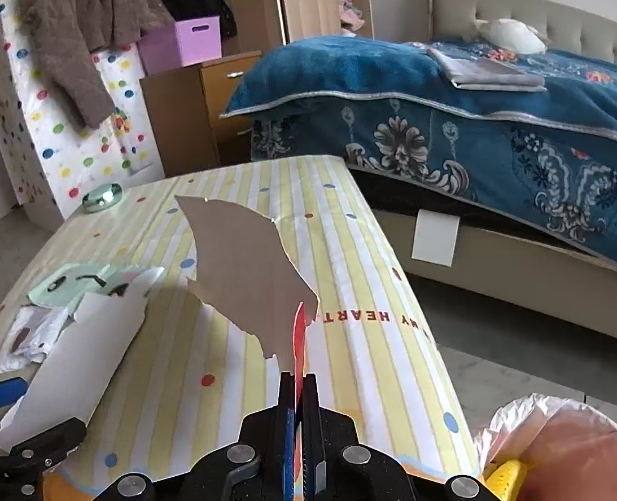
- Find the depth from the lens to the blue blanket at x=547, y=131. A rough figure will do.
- 38 centimeters.
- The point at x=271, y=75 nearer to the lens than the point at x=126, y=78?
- Yes.
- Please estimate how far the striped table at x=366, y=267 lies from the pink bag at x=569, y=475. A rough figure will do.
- 37 centimeters.
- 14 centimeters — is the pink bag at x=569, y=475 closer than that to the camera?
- No.
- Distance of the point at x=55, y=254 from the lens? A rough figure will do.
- 35 centimeters.
